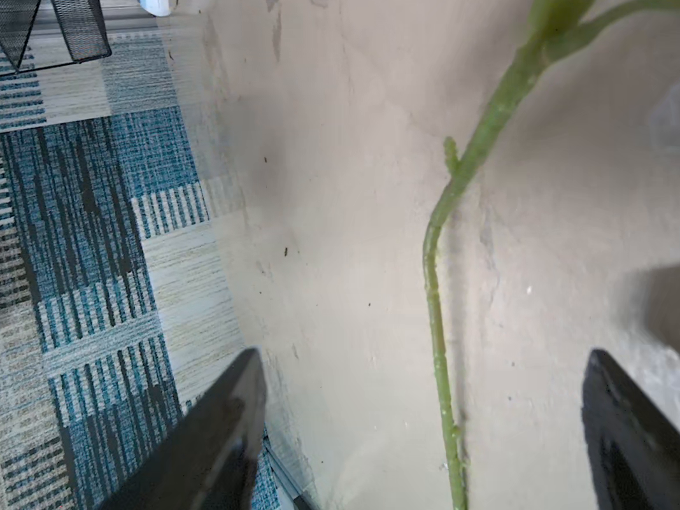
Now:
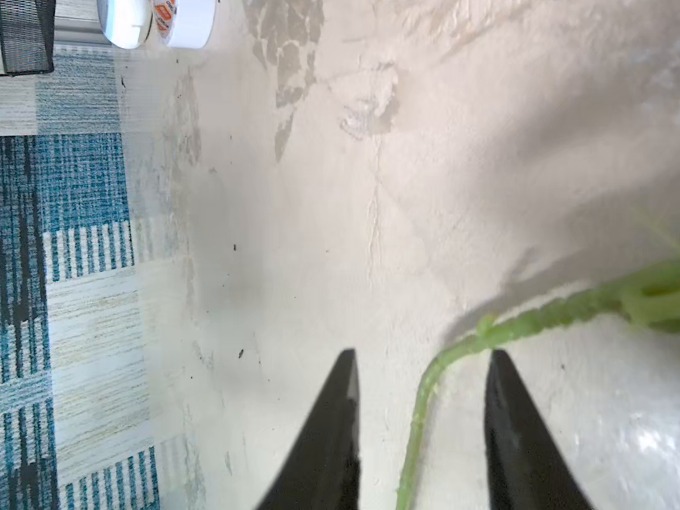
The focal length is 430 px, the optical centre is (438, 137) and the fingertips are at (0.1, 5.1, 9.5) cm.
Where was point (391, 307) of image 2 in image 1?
[370, 147]
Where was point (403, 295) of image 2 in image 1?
[376, 131]
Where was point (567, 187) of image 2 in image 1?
out of view
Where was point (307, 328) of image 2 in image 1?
[323, 199]
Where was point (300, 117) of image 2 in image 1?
[284, 10]
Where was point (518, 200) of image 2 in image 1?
out of view
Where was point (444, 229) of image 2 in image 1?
[392, 54]
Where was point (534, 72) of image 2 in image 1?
out of view
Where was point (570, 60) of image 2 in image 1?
out of view
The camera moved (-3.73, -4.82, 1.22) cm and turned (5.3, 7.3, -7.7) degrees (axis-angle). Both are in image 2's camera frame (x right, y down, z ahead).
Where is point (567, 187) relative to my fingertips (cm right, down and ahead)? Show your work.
In image 1: out of view, so can't triangulate
Depth: about 11.5 cm
Right of the camera = (x - centre x) * depth / focal length = (567 - 438) * 11.5 / 430 = 3.5 cm
Down from the camera = (y - centre y) * depth / focal length = (187 - 137) * 11.5 / 430 = 1.3 cm
Offset = (right, down, depth) - fingertips = (3.5, 1.3, 11.5) - (0.1, 5.1, 9.5) = (3.4, -3.8, 2.0) cm
Between the fingers? no
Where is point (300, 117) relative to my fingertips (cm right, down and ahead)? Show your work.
In image 1: (284, 10)
Lens distortion: small, but non-square pixels can throw off triangulation
Depth: about 22.5 cm
Right of the camera = (x - centre x) * depth / focal length = (300 - 438) * 22.5 / 430 = -7.2 cm
Down from the camera = (y - centre y) * depth / focal length = (117 - 137) * 22.5 / 430 = -1.0 cm
Offset = (right, down, depth) - fingertips = (-7.2, -1.0, 22.5) - (0.1, 5.1, 9.5) = (-7.3, -6.1, 13.0) cm
Between the fingers? no
